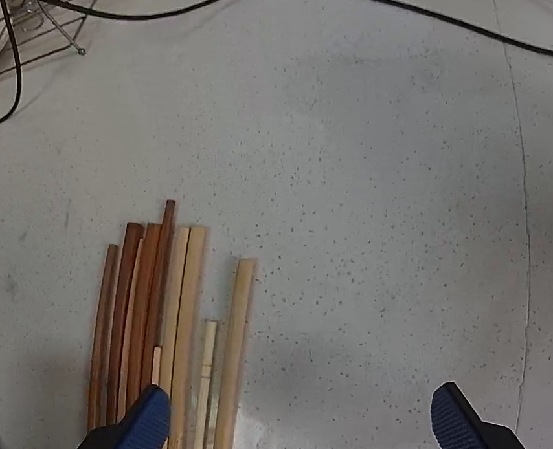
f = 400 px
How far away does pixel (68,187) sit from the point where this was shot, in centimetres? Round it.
23cm
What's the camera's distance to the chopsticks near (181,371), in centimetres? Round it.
17cm
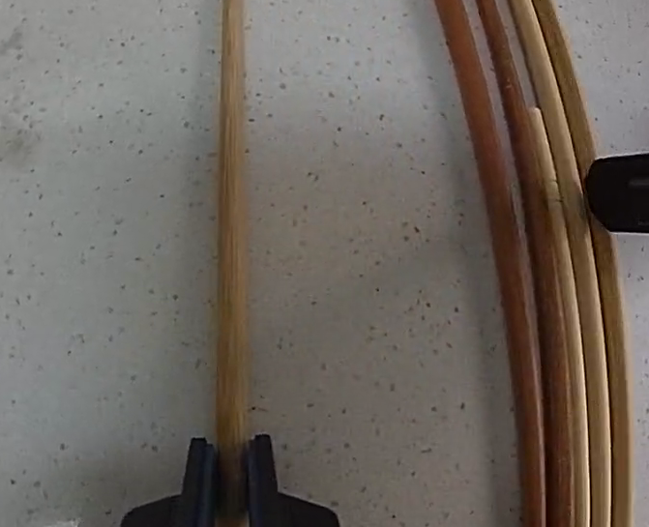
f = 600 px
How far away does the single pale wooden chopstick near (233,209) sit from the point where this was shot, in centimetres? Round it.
14cm
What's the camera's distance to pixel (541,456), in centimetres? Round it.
13cm
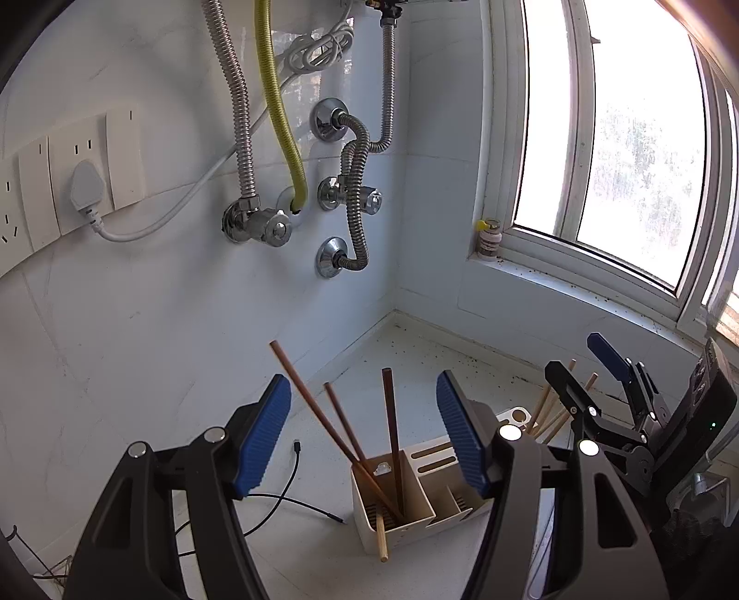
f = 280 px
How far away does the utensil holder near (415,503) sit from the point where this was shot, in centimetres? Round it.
23cm
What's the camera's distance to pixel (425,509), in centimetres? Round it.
21cm
